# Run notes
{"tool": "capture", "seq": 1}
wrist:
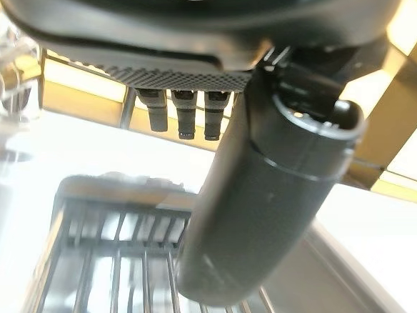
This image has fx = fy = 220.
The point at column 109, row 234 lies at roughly 274 mm from the camera.
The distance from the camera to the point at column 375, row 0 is 40 mm.
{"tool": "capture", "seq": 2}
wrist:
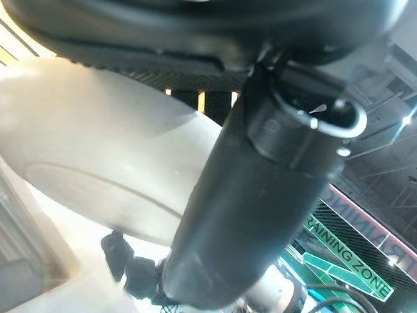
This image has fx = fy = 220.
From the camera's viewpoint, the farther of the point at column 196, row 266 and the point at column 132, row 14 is the point at column 196, row 266.
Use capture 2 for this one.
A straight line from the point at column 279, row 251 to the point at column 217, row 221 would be 21 mm long.
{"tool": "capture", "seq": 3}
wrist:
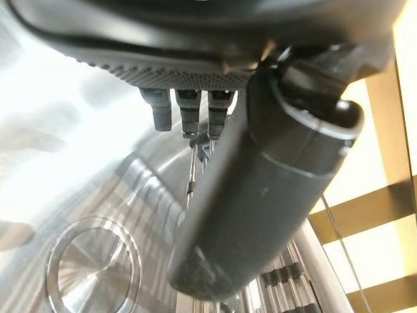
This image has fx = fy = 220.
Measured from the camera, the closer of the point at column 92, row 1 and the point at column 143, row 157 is the point at column 92, row 1.
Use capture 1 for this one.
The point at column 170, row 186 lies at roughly 283 mm from the camera.
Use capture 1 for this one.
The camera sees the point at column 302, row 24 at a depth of 43 mm.
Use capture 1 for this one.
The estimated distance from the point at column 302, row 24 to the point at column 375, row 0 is 13 mm.
